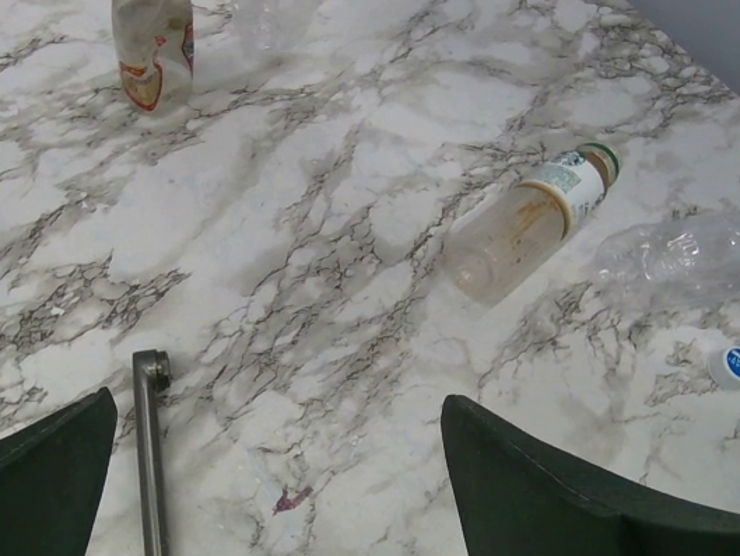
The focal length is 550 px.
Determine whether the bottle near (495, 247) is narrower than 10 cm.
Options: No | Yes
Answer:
Yes
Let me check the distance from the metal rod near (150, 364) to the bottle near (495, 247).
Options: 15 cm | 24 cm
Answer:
24 cm
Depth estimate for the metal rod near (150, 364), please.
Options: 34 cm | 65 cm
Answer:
34 cm
